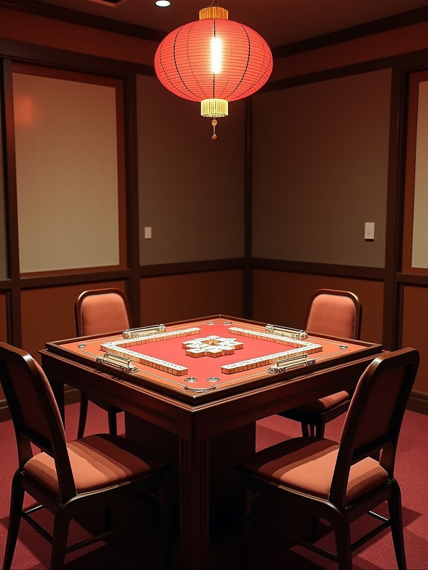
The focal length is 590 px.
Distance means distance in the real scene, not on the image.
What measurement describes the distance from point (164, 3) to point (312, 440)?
2720 mm

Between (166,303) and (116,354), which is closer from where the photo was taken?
(116,354)

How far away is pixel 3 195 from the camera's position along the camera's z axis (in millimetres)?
3646

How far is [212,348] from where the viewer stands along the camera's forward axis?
7.98 ft

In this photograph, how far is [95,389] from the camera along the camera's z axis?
88.0 inches

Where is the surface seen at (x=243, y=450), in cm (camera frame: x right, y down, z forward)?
(12, 71, 253)

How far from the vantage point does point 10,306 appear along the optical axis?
371 cm

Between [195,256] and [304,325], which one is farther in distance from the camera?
[195,256]

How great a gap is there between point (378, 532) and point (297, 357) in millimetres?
651

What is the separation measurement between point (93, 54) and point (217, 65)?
199cm

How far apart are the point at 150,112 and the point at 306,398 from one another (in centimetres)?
277

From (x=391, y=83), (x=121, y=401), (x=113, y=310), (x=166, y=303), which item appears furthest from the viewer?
(x=166, y=303)

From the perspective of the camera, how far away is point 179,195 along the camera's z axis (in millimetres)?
4496

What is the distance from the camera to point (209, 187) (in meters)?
4.68

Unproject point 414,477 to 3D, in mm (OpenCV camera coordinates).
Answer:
(983, 947, 2912)

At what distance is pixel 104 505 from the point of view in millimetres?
1942

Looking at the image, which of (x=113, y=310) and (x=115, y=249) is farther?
(x=115, y=249)

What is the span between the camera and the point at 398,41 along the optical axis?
376 cm

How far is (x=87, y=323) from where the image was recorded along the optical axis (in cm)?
311

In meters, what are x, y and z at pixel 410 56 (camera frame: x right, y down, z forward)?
(1.22, -1.42, 3.70)

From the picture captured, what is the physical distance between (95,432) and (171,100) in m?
2.42

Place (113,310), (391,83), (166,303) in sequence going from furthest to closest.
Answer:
(166,303)
(391,83)
(113,310)

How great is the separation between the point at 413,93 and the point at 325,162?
791 millimetres
